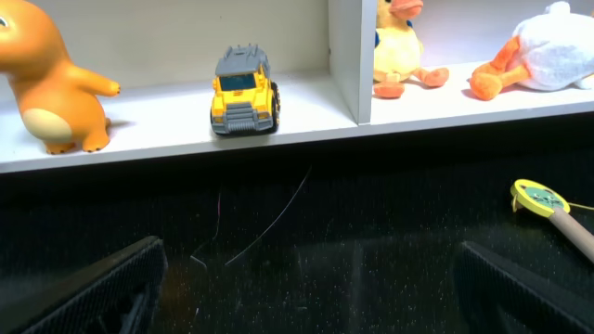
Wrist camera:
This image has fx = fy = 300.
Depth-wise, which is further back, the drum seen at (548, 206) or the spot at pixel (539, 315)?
the drum seen at (548, 206)
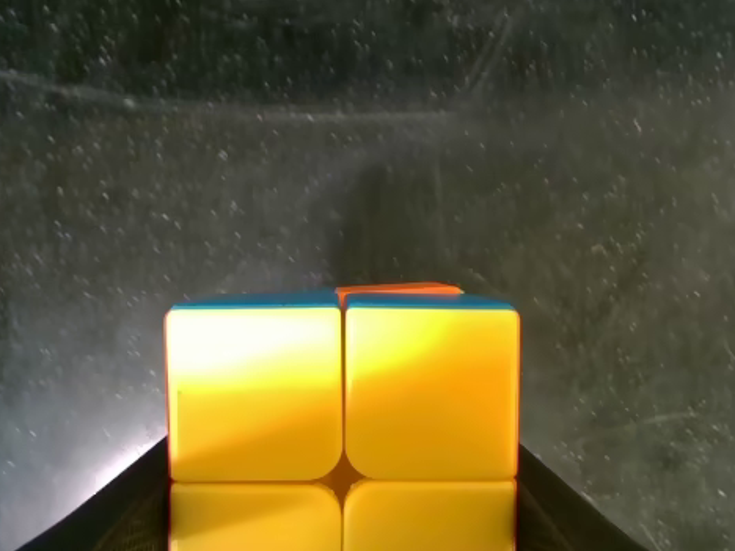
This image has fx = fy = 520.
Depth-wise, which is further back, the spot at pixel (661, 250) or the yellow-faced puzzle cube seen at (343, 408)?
the spot at pixel (661, 250)
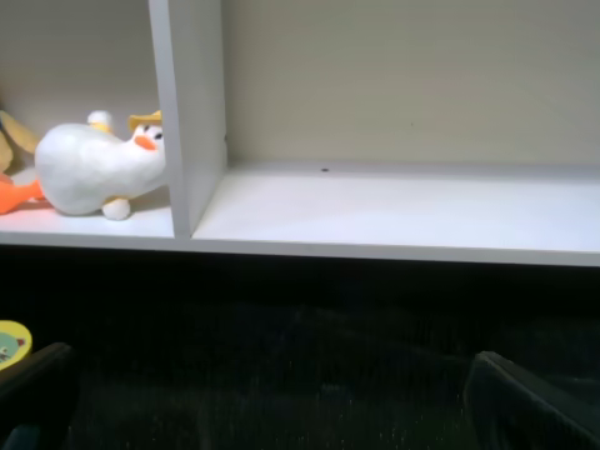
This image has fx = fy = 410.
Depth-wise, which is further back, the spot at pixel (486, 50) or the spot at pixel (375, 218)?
the spot at pixel (486, 50)
